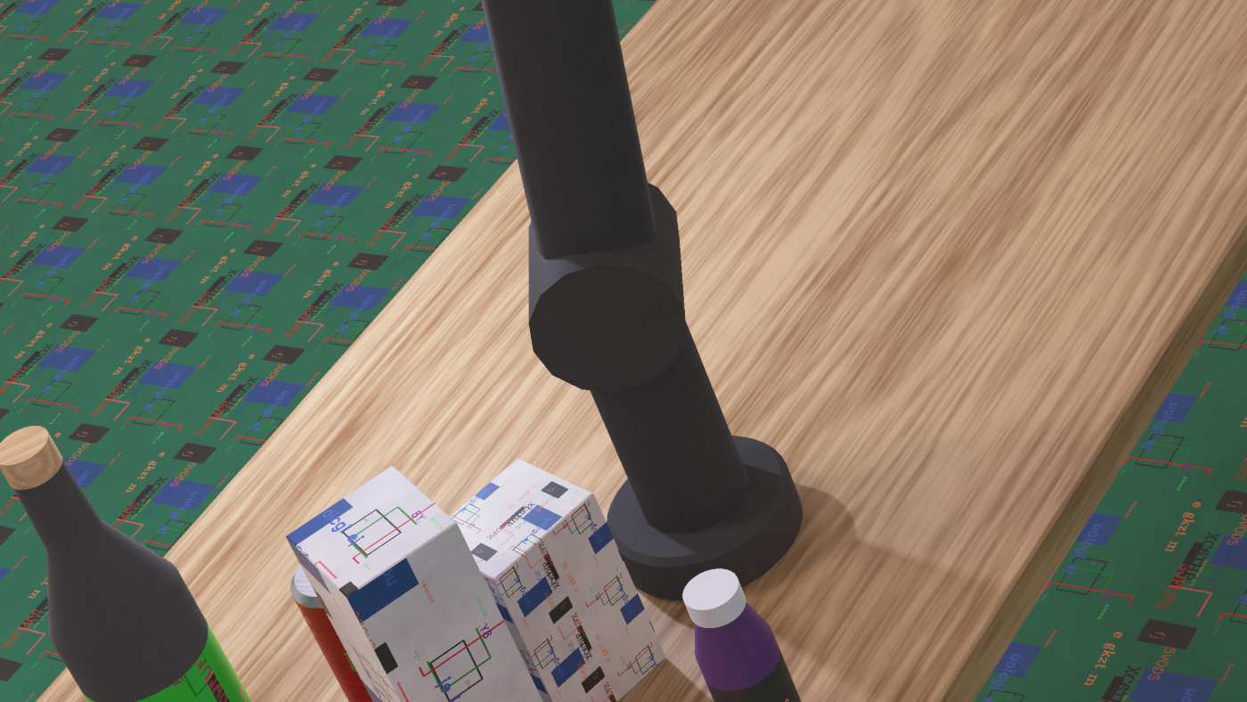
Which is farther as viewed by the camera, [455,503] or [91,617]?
[455,503]

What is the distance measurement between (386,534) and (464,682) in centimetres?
9.4

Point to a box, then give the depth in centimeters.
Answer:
(559, 585), 161.4 centimeters

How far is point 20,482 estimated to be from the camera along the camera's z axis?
1.50 metres

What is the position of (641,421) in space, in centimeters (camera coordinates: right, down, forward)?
(1.0, 4.0, 166.0)

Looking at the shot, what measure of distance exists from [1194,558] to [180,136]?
162.9cm

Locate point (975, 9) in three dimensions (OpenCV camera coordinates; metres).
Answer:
(0.252, -0.244, 2.117)

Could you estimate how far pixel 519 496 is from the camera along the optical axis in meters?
1.63

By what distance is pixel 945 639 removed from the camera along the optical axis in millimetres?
1622

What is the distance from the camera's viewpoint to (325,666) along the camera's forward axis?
1.78 m

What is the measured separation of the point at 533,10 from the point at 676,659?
399 millimetres

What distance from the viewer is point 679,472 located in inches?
66.23

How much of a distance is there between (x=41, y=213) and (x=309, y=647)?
1965mm

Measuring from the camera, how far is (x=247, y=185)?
139.55 inches

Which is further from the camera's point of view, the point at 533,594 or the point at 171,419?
the point at 171,419

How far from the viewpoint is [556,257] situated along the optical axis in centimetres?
160.2

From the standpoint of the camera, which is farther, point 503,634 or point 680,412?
point 680,412

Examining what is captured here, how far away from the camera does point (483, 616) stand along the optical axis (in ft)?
5.07
